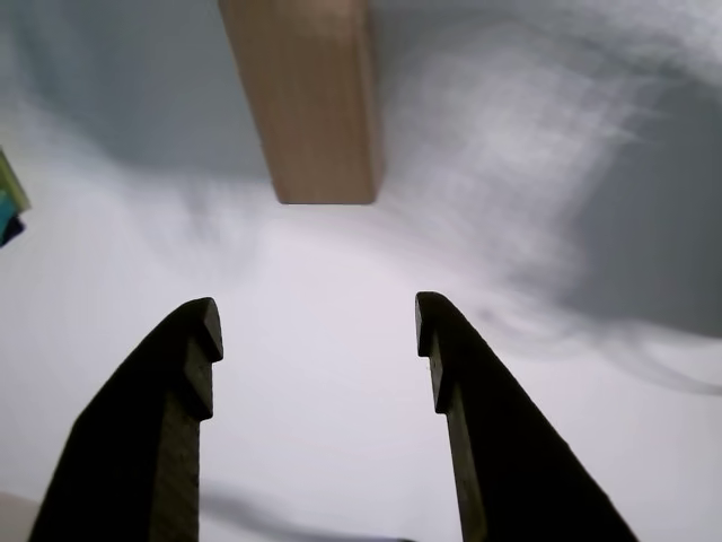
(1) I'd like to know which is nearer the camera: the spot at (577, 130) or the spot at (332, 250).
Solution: the spot at (577, 130)
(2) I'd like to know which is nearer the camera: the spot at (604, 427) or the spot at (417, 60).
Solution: the spot at (417, 60)
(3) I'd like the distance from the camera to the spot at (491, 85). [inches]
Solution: 5.6 inches
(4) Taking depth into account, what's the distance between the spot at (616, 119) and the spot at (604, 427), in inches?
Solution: 4.0 inches
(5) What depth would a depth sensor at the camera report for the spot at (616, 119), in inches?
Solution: 5.6 inches
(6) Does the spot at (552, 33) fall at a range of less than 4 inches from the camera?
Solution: no
